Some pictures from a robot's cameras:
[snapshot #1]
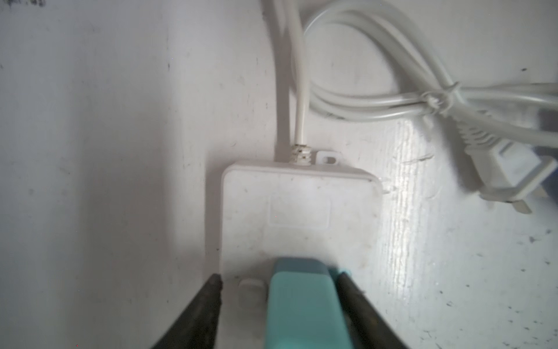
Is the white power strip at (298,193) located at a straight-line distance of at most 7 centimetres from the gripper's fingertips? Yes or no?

yes

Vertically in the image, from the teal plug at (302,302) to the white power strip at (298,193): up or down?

up

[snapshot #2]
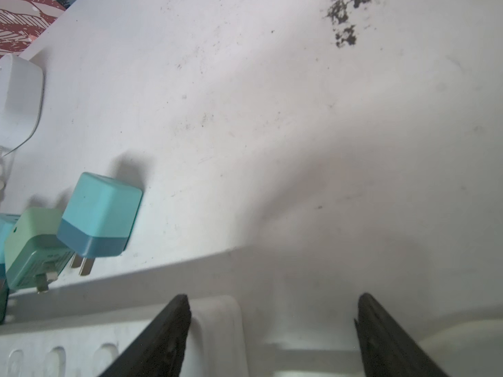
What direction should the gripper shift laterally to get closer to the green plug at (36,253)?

left

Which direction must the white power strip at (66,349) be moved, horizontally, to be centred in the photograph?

right

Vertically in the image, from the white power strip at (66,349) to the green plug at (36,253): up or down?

up

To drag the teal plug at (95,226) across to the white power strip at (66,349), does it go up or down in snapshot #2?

down

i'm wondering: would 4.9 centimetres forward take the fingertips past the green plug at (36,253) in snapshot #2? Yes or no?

no

